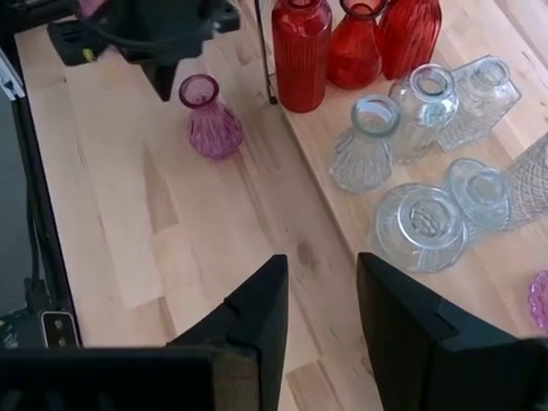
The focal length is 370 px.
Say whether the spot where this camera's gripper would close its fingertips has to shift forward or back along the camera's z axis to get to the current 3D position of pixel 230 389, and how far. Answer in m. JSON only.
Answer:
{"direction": "back", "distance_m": 0.067}

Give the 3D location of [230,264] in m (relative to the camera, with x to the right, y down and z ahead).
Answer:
(-0.047, 0.064, 0.404)

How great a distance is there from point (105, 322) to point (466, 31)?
1.856 feet

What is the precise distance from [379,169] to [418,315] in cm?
28.9

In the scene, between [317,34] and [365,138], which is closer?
[365,138]

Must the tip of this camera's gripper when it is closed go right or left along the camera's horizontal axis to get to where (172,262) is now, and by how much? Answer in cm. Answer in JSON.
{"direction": "left", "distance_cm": 12.5}

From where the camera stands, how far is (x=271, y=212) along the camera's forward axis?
0.419 m

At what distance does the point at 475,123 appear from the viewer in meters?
0.346

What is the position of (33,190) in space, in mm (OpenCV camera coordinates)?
(-284, -18, 446)

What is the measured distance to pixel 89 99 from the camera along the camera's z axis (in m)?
0.482

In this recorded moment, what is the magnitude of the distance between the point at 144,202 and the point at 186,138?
0.302ft

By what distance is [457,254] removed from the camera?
0.266 m

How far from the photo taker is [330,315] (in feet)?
1.248

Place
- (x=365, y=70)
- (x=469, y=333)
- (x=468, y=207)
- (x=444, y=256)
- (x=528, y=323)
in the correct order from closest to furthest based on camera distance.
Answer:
(x=469, y=333), (x=444, y=256), (x=468, y=207), (x=528, y=323), (x=365, y=70)

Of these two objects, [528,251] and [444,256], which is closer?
[444,256]

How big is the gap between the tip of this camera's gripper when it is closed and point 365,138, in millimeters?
214

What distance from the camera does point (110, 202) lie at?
436 mm

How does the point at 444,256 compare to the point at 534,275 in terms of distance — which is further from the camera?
the point at 534,275

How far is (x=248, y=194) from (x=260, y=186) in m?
0.017

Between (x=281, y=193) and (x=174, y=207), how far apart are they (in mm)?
124

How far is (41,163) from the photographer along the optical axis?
18.05 inches

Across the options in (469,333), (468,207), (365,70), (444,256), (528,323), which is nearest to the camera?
(469,333)

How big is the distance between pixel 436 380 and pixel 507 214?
0.908 feet

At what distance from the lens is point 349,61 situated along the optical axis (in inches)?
15.29

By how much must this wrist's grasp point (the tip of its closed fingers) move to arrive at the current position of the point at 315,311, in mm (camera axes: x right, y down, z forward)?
(29, 91, 274)

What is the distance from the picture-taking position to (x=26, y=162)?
1.502 feet

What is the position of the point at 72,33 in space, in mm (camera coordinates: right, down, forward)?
(-178, -152, 331)
